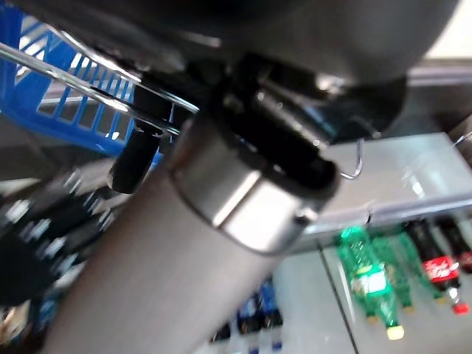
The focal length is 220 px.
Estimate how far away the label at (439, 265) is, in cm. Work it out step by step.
Physical size ~ 5.2 cm
Edge pixels: (438, 257), (443, 280)
Size in pixels = sqrt((443 - 438)**2 + (280 - 257)**2) = 24 px
Depth = focal length * physical size / size in pixels = 220 * 5.2 / 24 = 47.7 cm
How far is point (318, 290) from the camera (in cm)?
70.0
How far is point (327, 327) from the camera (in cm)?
65.2
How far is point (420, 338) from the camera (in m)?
0.642
